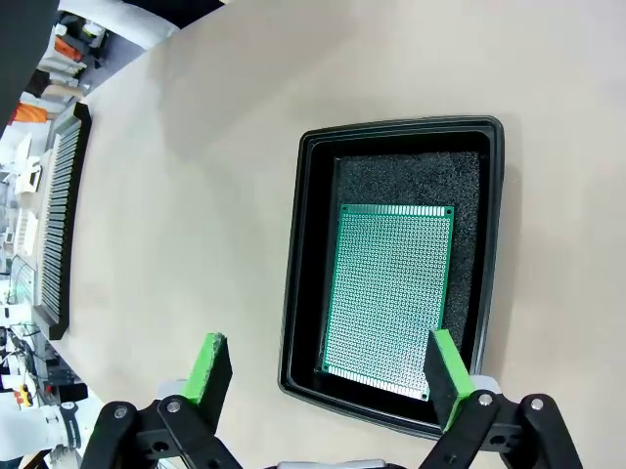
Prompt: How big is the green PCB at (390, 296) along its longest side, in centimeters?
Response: I'd put the green PCB at (390, 296) at 12.3 centimeters.

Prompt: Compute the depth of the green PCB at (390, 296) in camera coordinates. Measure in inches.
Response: 8.7 inches.

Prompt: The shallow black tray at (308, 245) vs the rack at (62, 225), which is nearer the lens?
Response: The shallow black tray is nearer.

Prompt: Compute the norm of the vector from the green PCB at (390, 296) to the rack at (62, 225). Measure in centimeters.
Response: approx 65.5 centimeters

